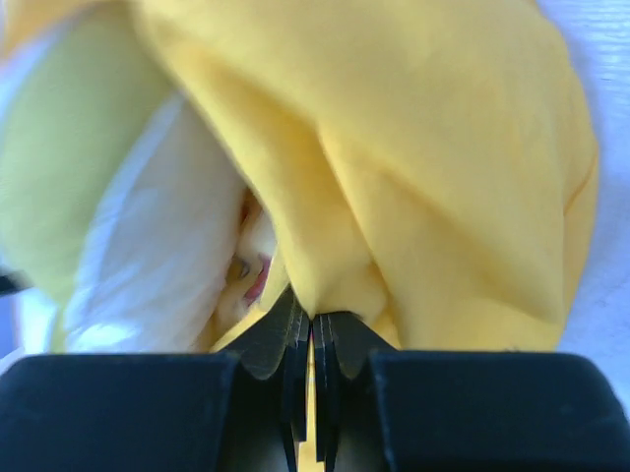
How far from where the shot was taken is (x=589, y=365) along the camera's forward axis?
0.106ft

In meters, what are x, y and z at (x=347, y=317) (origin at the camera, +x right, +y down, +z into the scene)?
(0.009, 0.022, 0.101)

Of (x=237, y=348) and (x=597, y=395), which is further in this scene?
(x=237, y=348)

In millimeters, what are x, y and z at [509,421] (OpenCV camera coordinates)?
(15, 14, 29)

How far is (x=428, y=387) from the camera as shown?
0.031 m

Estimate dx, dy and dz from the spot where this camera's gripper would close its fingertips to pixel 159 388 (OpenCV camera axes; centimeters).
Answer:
(-0.9, -0.6, -11.8)

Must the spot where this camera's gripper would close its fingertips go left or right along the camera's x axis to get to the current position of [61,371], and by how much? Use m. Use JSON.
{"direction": "left", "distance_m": 0.018}

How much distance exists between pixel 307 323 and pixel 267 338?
0.019 m

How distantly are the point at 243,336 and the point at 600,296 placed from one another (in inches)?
7.74

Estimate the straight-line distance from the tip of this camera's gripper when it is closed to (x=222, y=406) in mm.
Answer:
117

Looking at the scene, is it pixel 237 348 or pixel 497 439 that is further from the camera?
pixel 237 348

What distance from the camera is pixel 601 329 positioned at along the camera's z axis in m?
0.201

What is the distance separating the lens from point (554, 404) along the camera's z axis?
0.030m

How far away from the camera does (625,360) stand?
19.7cm

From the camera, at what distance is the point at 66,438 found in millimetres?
29

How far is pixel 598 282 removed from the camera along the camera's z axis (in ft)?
0.642

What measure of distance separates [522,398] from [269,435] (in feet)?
0.125

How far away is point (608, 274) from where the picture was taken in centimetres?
19.2

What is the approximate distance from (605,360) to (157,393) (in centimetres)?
24.6

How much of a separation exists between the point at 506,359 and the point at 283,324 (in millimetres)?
68

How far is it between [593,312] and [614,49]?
12.7 cm

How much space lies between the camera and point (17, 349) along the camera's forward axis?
1.614 feet

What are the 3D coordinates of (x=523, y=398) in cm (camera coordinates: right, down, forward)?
(1.7, 1.3, 3.0)
